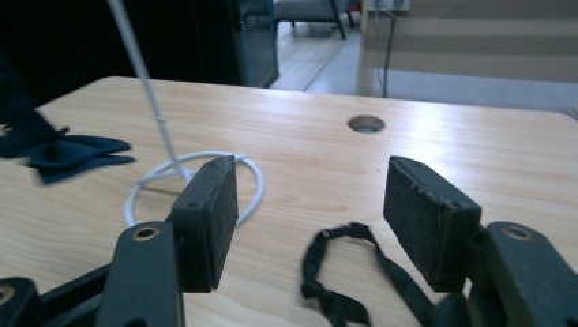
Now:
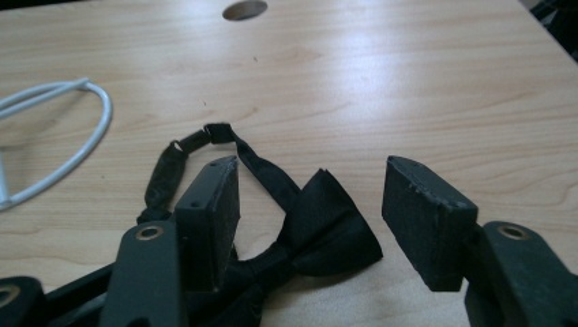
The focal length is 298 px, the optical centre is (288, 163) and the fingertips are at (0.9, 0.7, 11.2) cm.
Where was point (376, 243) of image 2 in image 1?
out of view
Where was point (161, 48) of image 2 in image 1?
[298, 141]
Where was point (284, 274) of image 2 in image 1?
out of view
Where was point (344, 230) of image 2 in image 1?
out of view
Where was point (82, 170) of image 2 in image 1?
[243, 230]
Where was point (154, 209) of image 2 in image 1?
[312, 280]
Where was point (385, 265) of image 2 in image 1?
out of view
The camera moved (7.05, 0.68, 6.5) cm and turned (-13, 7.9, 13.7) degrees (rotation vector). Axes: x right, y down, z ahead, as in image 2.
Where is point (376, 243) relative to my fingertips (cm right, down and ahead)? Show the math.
In image 1: out of view, so can't triangulate
Depth ≈ 13.3 cm
Right of the camera = (x - centre x) × depth / focal length = (376 - 288) × 13.3 / 298 = 3.9 cm
Down from the camera = (y - centre y) × depth / focal length = (243 - 163) × 13.3 / 298 = 3.6 cm
Offset = (right, down, depth) - fingertips = (3.9, 3.6, 13.3) - (0.9, 0.7, 11.2) = (3.0, 2.9, 2.1) cm
Would closing now pinch that exact spot? no
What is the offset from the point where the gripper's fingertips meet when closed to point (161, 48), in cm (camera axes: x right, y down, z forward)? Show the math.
In image 1: (298, 141)
Lens distortion: small
Corrected for the turn = (298, 141) rotated by (13, -7.9, -13.7) degrees = (242, 74)
Parallax in x = 242 - 161 = 81 px
Pixels from centre = 242 - 288 = -46 px
Depth = (focal length × move right - pixels from centre × move ahead) / parallax = (298 × 7.05 - (-46) × 6.5) / 81 = (2100.9 - (-299)) / 81 = 2399.9 / 81 = 29.6 cm
Right of the camera = (x - centre x) × depth / focal length = (161 - 288) × 29.6 / 298 = -12.6 cm
Down from the camera = (y - centre y) × depth / focal length = (48 - 163) × 29.6 / 298 = -11.4 cm
Offset = (right, down, depth) - fingertips = (-12.6, -11.4, 29.6) - (0.9, 0.7, 11.2) = (-13.5, -12.1, 18.4) cm
Would closing now pinch that exact spot? no
